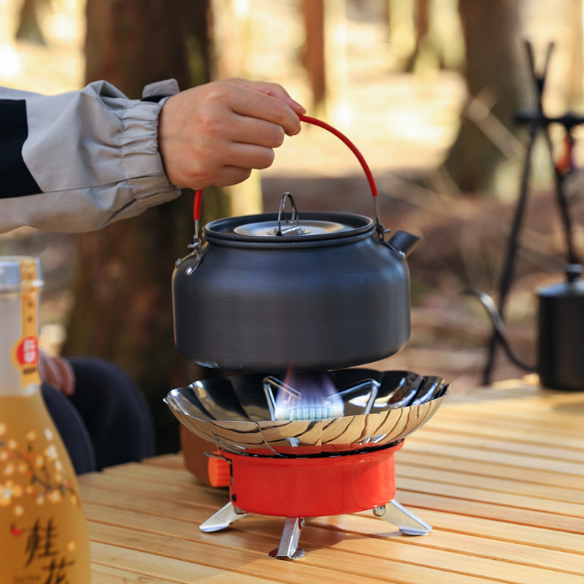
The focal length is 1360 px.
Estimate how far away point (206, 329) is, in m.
0.864
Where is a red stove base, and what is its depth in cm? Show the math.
Position in the image: (314, 491)
Edge pixels: (200, 526), (395, 489)
Apparent size = sqrt((395 - 200)**2 + (526 - 489)**2) = 198 px
True size ~ 13.0 cm
Distance = focal length * true size / apparent size = 1360 * 13.0 / 198 = 89.3 cm
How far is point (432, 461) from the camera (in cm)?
107.9
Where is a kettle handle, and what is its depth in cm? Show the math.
Position in the image: (346, 143)
Edge pixels: (196, 196), (368, 166)
Apparent size = sqrt((368 - 196)**2 + (196 - 166)**2) = 175 px
True size ~ 11.7 cm
Distance = focal length * true size / apparent size = 1360 * 11.7 / 175 = 90.9 cm
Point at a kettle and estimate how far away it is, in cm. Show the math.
Position in the image: (293, 289)
Edge pixels: (174, 306), (406, 274)
Apparent size = sqrt((406 - 174)**2 + (306 - 274)**2) = 234 px
True size ~ 14.8 cm
Distance = focal length * true size / apparent size = 1360 * 14.8 / 234 = 86.0 cm
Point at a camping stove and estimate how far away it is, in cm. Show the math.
Position in the image: (309, 443)
Edge pixels: (187, 428), (432, 415)
Apparent size = sqrt((432 - 187)**2 + (428 - 415)**2) = 245 px
True size ~ 16.2 cm
Distance = focal length * true size / apparent size = 1360 * 16.2 / 245 = 89.9 cm
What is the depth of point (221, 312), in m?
0.855
